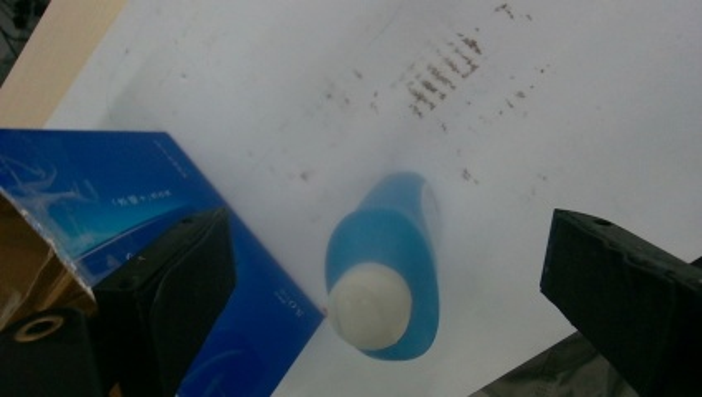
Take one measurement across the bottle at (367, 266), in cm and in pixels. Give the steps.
True span ≈ 4.9 cm
Endpoints: (326, 267), (434, 265)
Span in the image = √((434 - 326)² + (267 - 265)²) = 108 px
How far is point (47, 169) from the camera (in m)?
0.226
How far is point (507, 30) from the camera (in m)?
0.274
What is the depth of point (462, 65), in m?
0.286
